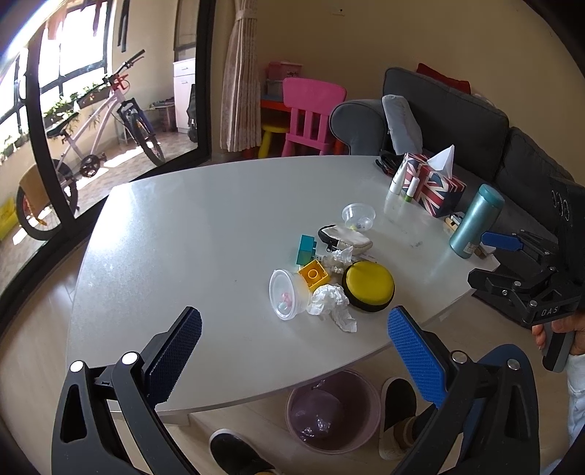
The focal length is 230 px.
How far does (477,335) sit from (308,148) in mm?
1461

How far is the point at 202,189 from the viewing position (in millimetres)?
465

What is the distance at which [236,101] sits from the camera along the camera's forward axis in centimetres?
115.4

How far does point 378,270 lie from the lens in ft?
1.009

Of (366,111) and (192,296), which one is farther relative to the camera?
(366,111)

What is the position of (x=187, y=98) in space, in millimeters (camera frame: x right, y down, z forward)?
(-1063, -1471, 1665)

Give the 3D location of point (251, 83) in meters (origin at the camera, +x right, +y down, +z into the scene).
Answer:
(-0.274, -1.034, 1.116)

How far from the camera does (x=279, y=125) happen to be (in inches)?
54.24

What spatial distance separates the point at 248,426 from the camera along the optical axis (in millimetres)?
488

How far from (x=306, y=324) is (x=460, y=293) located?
29.3 cm

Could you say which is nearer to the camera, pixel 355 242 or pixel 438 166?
pixel 355 242

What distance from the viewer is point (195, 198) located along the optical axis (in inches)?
17.29

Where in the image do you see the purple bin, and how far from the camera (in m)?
(331, 409), 0.528 m

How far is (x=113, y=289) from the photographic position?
0.266 m

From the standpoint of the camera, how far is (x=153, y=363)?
6.4cm

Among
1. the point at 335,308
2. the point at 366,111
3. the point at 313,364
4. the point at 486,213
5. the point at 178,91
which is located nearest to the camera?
the point at 313,364

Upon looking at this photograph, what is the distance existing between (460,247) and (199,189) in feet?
1.930

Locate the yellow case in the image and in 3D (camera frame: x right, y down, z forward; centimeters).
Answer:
(368,287), at (9.8, 5.2, 28.8)

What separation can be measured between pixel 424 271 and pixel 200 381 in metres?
0.387
